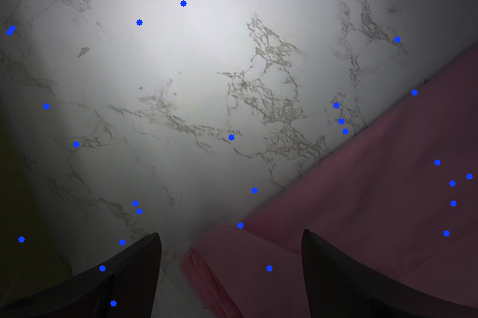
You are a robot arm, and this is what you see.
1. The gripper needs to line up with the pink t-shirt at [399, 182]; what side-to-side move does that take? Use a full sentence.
With respect to the gripper tips, the lateral displacement of the pink t-shirt at [399, 182] is 129 millimetres to the right.
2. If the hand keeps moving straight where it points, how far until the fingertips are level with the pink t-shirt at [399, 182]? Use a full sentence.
Along where the gripper points, the separation between its tips and the pink t-shirt at [399, 182] is 93 millimetres.
